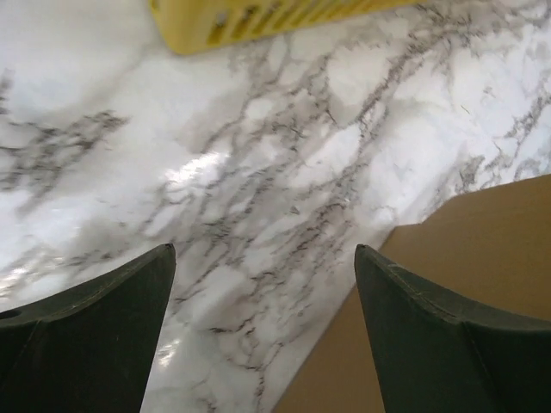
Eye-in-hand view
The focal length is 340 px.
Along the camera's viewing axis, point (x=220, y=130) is 8.4 inches out.
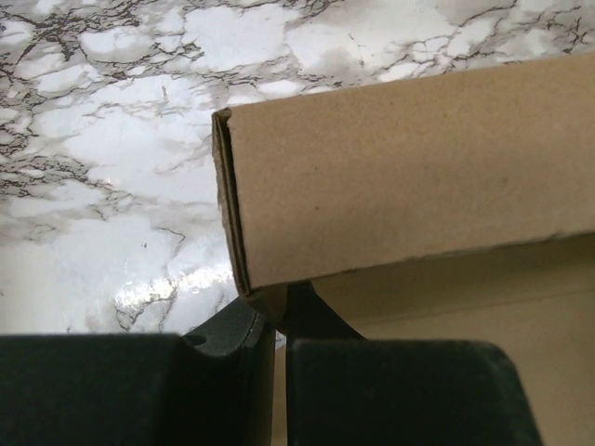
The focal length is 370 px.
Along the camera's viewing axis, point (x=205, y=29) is 8.0 inches out.
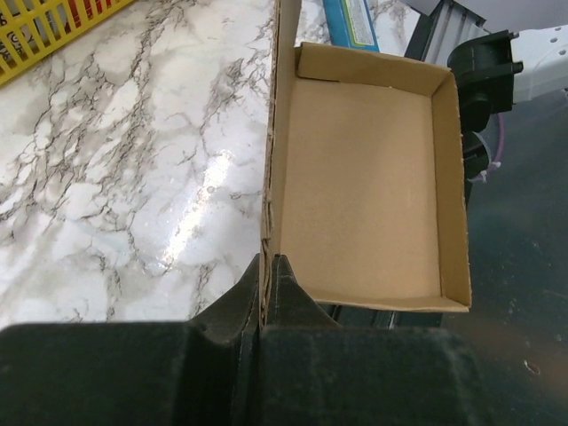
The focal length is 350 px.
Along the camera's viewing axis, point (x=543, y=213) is 20.5 inches out.
